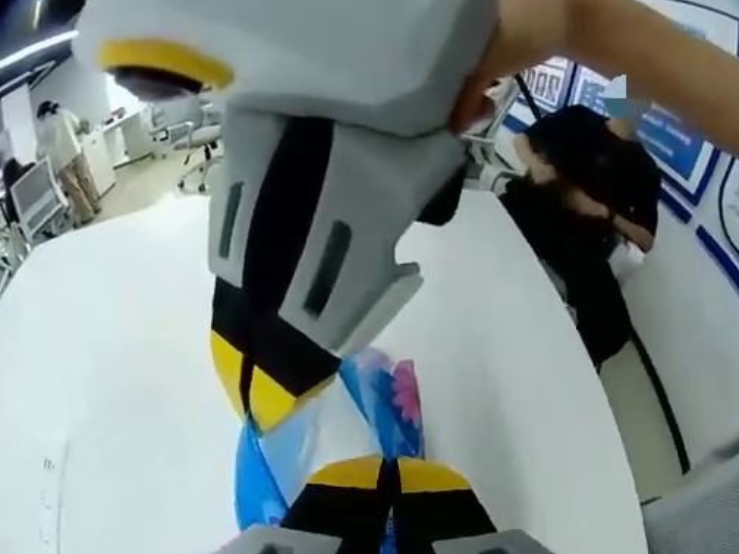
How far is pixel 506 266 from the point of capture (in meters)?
0.368

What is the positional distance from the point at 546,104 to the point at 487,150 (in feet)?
3.668

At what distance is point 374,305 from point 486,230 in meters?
0.390

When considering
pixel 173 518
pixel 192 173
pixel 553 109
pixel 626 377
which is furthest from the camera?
pixel 192 173

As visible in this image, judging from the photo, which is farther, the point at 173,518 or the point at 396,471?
the point at 173,518

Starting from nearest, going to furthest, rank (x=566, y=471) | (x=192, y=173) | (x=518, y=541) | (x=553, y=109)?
(x=518, y=541) → (x=566, y=471) → (x=553, y=109) → (x=192, y=173)

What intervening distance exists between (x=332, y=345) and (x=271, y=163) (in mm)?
57

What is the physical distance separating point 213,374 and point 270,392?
191 millimetres

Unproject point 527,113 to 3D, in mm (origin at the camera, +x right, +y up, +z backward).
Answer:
(1278, 1427, -2099)

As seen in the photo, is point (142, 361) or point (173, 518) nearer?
point (173, 518)

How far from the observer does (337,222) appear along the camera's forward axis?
0.077m

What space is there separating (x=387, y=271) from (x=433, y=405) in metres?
0.195

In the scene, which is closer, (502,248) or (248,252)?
(248,252)

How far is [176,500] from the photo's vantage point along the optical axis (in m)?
0.159

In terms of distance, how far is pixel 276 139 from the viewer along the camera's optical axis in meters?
0.084

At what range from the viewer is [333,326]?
3.24 inches

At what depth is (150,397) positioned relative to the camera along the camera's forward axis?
0.224 meters

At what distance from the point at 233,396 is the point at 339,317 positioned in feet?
0.224

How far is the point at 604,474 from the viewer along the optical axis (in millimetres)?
169

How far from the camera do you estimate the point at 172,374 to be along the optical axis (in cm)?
24.4

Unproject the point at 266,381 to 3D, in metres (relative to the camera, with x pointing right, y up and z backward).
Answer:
(-0.036, -0.035, -0.098)

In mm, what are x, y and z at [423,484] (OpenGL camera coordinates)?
(15, -61, -76)

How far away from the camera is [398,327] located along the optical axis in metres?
0.293
